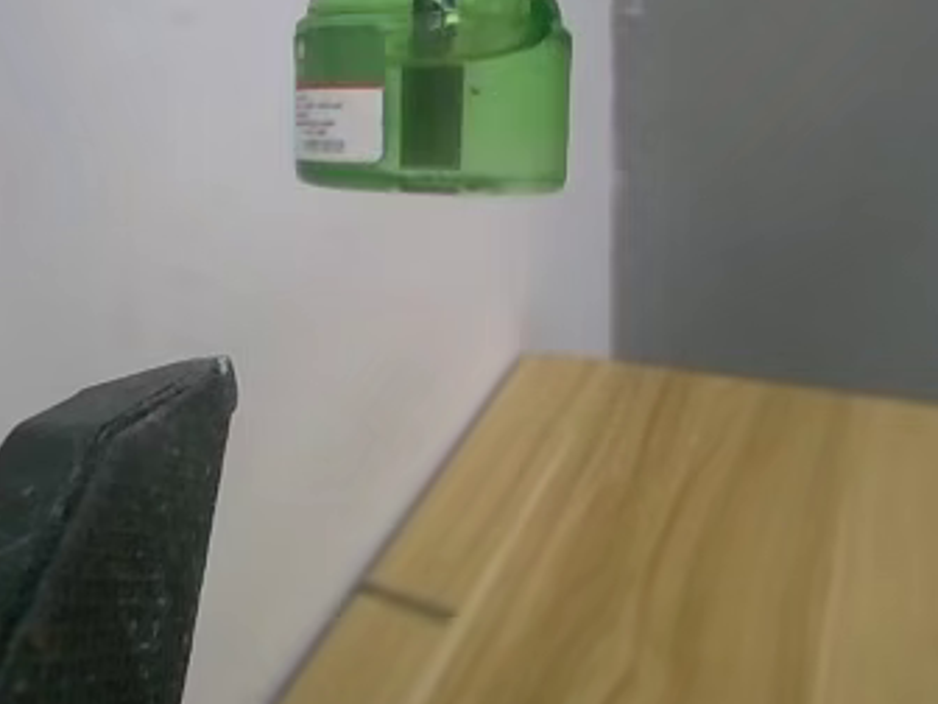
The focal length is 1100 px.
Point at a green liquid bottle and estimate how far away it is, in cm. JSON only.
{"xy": [431, 71], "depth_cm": 14.0}
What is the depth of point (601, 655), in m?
0.430
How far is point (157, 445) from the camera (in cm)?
8.3
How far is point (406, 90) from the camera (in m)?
0.141
